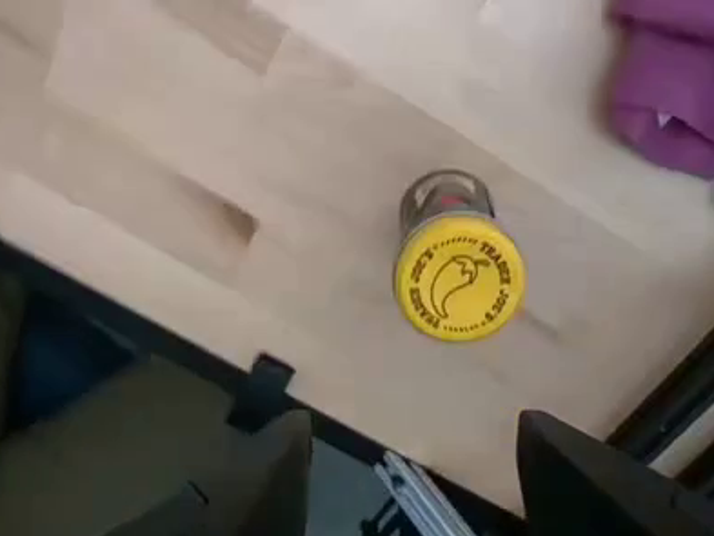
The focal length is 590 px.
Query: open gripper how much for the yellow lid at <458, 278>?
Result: 4.7 cm
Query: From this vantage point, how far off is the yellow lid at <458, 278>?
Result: 22.0 cm
